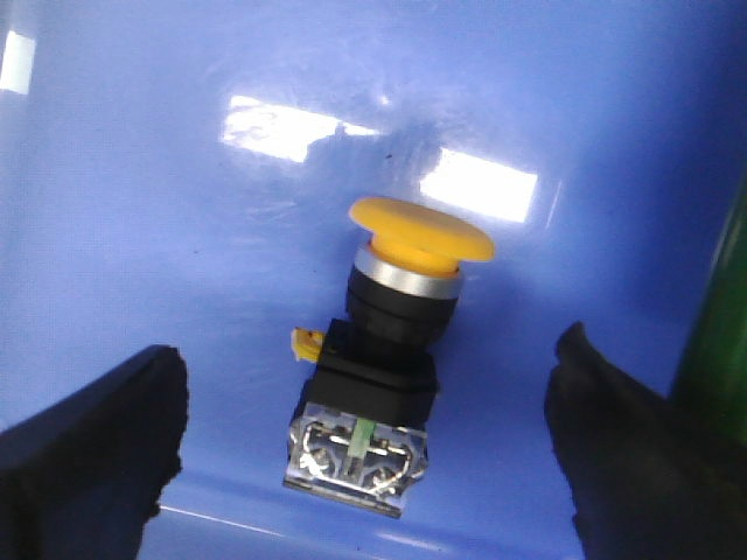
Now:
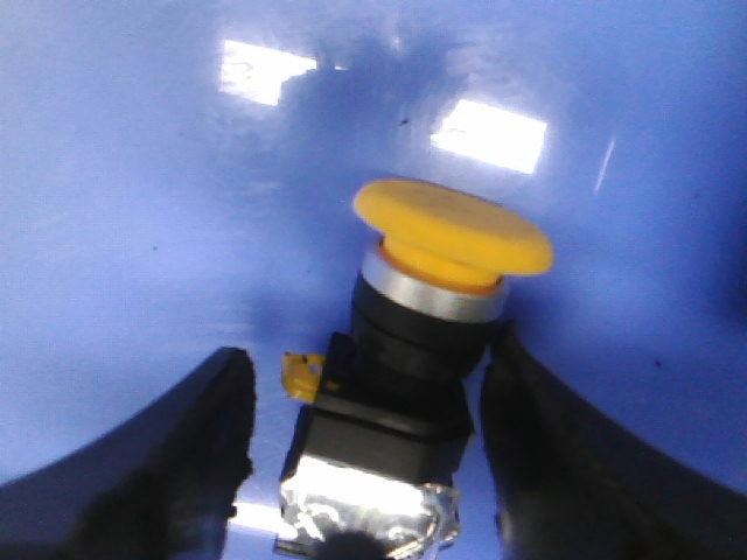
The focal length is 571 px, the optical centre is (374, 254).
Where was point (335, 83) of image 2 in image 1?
[338, 129]
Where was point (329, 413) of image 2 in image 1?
[329, 369]
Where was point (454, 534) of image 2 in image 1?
[423, 471]
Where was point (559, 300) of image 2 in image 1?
[509, 295]
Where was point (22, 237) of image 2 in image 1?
[93, 242]
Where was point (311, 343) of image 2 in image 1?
[315, 323]
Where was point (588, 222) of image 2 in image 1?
[529, 234]
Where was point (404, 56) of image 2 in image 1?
[388, 108]
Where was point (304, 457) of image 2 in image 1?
[309, 405]
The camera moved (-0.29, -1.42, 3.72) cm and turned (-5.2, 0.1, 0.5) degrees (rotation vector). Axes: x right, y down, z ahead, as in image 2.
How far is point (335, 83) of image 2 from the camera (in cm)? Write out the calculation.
Match in image 1: (338, 129)
Lens distortion: small
Without the rotation = (338, 129) rotated by (5.2, -0.1, -0.5) degrees = (335, 74)
Parallax in y = 74 − 83 = -9 px, too small to triangulate
Depth ≈ 12.2 cm
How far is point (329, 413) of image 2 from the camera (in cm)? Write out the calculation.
Match in image 1: (329, 369)
Lens distortion: small
Without the rotation = (329, 369) rotated by (5.2, -0.1, -0.5) degrees = (329, 316)
Parallax in y = 316 − 413 = -97 px
Pixels from centre = 316 − 254 = 62 px
Depth = (focal length × move down − pixels from centre × move ahead) / parallax = (571 × (-1.42) − 62 × 3.72) / (-97) = (-810.82 − 230.64) / (-97) = -1041.46 / (-97) = 10.7 cm
